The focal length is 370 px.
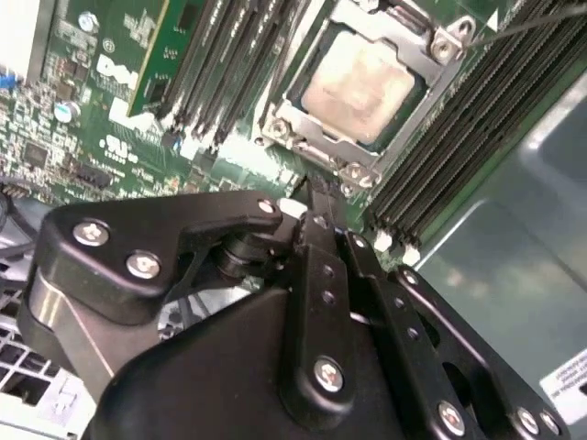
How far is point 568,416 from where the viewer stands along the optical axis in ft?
0.39

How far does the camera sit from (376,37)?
6.29 inches

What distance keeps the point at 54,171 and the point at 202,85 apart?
0.10 metres

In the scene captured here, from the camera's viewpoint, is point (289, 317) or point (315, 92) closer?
point (289, 317)

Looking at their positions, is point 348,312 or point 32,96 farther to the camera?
point 32,96

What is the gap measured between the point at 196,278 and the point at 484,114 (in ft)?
0.54

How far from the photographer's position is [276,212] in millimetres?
113

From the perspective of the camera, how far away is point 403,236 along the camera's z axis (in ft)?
0.68

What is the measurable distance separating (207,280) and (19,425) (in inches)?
6.65

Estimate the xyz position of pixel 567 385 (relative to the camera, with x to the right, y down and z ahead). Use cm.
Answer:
(9.5, 5.8, 12.4)

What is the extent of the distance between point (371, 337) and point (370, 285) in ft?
0.05

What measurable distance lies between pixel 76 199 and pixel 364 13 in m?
0.18

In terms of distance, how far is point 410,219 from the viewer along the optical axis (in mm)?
212

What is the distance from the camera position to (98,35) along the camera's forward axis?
0.541 feet

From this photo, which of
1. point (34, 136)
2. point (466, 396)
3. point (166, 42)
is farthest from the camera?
point (34, 136)

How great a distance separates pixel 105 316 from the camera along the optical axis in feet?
0.22

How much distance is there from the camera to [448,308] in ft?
0.36

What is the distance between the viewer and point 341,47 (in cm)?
16.1

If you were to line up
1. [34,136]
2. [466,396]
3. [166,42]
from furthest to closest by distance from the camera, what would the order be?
[34,136] > [166,42] > [466,396]

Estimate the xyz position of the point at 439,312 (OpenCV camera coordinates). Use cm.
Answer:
(4.3, 2.7, 10.6)

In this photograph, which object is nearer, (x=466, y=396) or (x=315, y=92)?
(x=466, y=396)

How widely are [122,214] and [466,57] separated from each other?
0.549 feet

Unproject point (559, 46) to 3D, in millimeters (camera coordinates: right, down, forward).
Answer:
(123, -79, 165)
